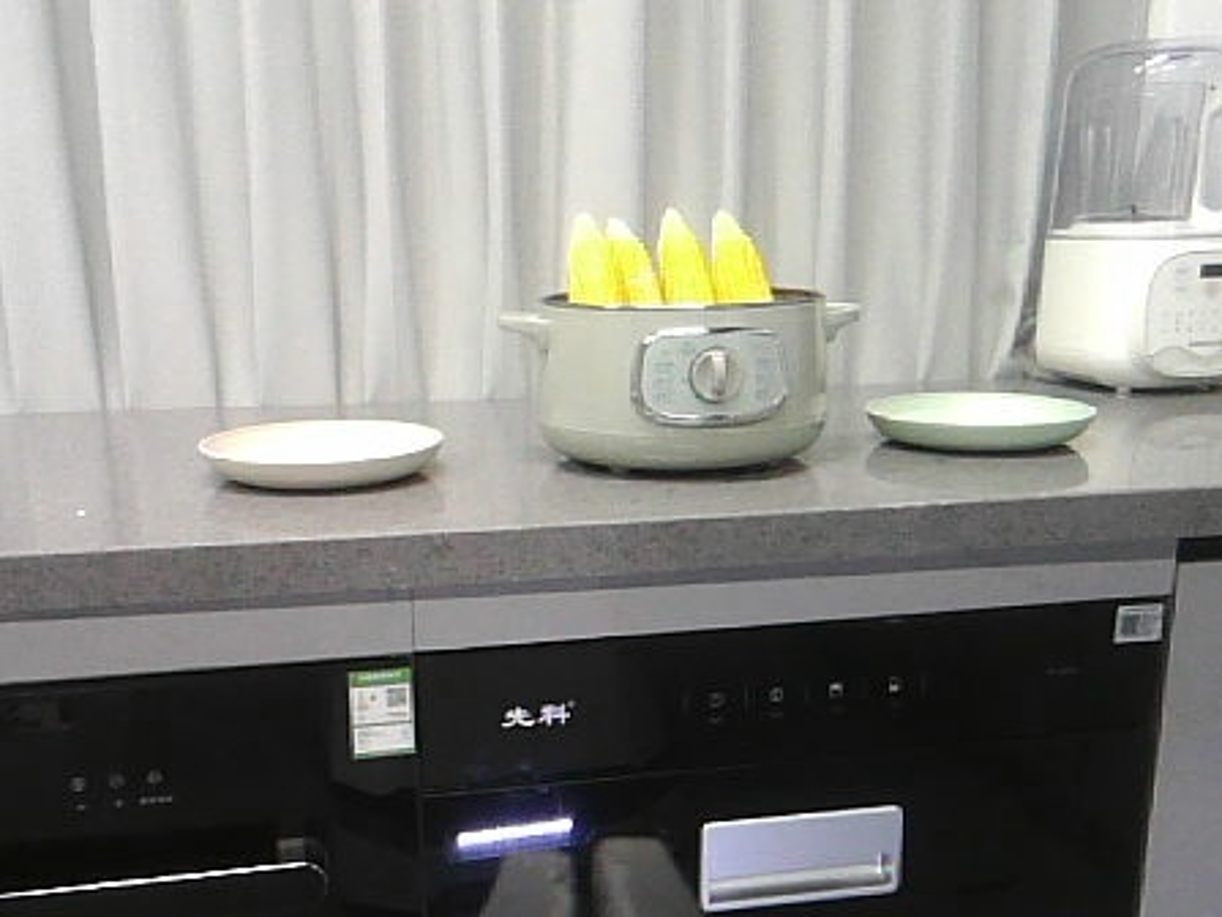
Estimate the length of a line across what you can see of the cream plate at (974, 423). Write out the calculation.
Actual span ≈ 17.6 cm
Opposite edges: (874, 423), (1089, 423)
Span in the image = 1089 - 874 = 215 px
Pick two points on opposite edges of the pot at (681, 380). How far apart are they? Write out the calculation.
Actual span ≈ 22.6 cm
Opposite edges: (540, 384), (823, 377)
Span in the image = sqrt((823 - 540)^2 + (384 - 377)^2) = 283 px
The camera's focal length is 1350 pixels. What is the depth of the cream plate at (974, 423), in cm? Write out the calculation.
Distance = focal length * actual span / span in the image = 1350 * 17.6 / 215 = 110.5 cm
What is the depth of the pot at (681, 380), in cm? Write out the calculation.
Distance = focal length * actual span / span in the image = 1350 * 22.6 / 283 = 107.8 cm
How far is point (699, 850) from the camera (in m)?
1.032
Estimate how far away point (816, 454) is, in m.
1.161
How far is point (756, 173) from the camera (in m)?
1.607
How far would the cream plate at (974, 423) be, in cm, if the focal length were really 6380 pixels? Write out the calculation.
Distance = focal length * actual span / span in the image = 6380 * 17.6 / 215 = 522.3 cm
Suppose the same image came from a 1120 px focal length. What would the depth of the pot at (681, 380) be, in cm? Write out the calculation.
Distance = focal length * actual span / span in the image = 1120 * 22.6 / 283 = 89.4 cm
